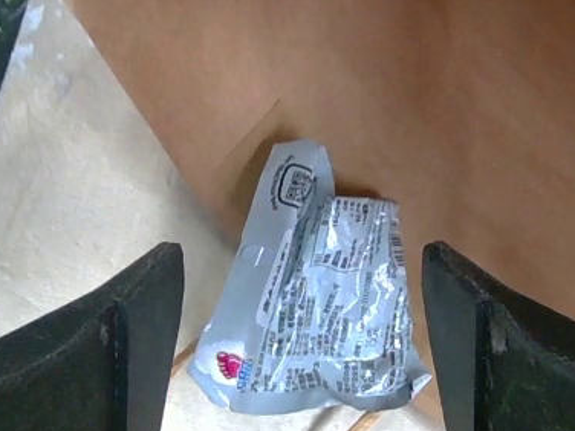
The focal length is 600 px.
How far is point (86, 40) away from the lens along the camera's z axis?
216 millimetres

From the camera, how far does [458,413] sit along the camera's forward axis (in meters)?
0.11

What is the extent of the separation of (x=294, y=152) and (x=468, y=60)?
11.7 cm

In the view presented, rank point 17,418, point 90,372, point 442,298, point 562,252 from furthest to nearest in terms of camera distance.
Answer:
point 562,252
point 442,298
point 90,372
point 17,418

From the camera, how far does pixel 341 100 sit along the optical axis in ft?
0.81

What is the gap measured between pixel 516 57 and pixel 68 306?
0.24 metres

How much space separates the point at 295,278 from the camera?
192 millimetres

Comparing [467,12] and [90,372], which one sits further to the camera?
[467,12]

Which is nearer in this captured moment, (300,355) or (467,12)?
(300,355)

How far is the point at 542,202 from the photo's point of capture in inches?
10.97

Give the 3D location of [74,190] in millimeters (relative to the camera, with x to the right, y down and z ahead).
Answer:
(-74, -9, 211)

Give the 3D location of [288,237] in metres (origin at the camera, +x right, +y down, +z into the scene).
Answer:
(0.000, 0.007, 0.190)

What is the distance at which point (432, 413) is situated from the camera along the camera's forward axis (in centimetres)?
25.2

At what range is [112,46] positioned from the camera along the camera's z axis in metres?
0.22

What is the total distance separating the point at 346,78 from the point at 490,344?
17.3 centimetres

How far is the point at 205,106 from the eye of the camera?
0.23m

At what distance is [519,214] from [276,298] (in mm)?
143

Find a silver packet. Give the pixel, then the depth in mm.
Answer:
(320, 304), 196 mm
